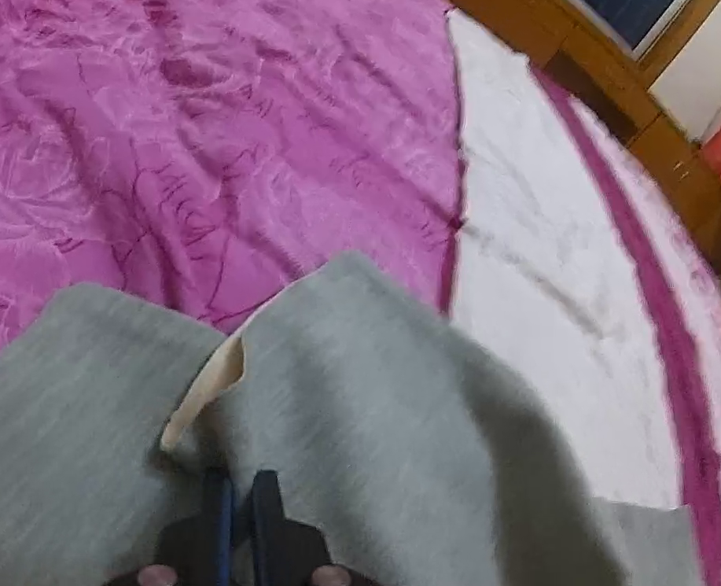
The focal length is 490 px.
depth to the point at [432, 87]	49.9 cm.
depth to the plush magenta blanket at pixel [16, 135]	15.8 cm.
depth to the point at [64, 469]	9.2 cm.
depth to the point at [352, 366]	15.9 cm.
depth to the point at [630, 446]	29.9 cm.
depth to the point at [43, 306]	12.2 cm.
